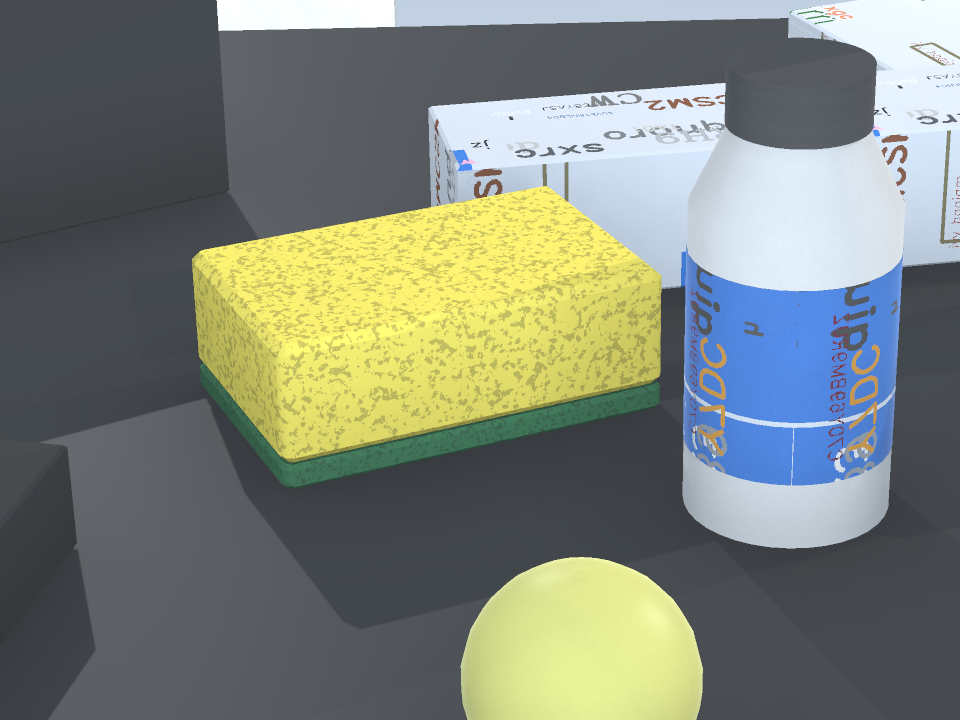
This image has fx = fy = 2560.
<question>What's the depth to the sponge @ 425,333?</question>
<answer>56.0 centimeters.</answer>
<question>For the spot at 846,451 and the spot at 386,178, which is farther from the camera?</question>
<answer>The spot at 386,178.</answer>
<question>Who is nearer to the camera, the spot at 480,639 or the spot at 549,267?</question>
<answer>The spot at 480,639.</answer>
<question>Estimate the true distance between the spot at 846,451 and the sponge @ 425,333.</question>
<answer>9.6 centimeters.</answer>
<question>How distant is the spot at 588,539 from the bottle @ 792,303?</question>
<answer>7.0 centimeters.</answer>
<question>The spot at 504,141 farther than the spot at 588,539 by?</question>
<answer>10.6 centimeters.</answer>
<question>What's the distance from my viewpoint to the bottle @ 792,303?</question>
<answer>51.2 centimeters.</answer>
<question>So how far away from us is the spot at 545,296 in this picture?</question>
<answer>57.1 centimeters.</answer>
